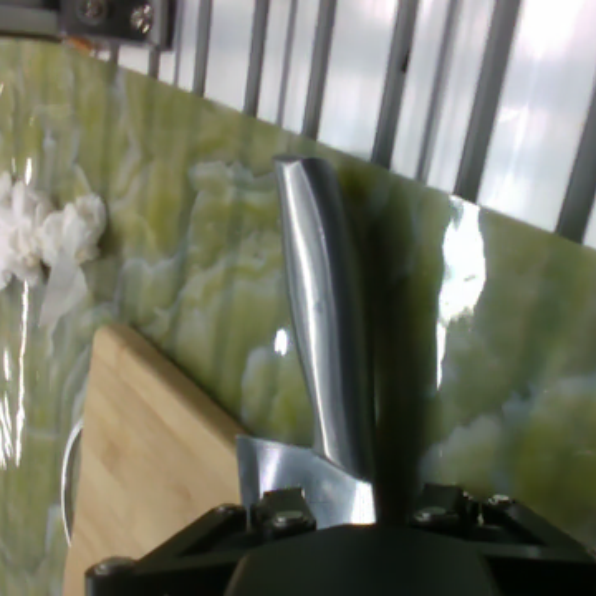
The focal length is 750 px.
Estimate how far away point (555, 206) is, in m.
0.22
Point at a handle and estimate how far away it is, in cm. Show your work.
Location: (323, 275)
Opposite edges: (308, 160), (348, 472)
Size in the image = √((348 - 308)² + (472 - 160)²) = 315 px
Actual size ≈ 11.1 cm
Depth = focal length · actual size / size in the image = 750 · 11.1 / 315 = 26.4 cm
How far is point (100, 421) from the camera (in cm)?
40.9
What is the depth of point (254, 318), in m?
0.33
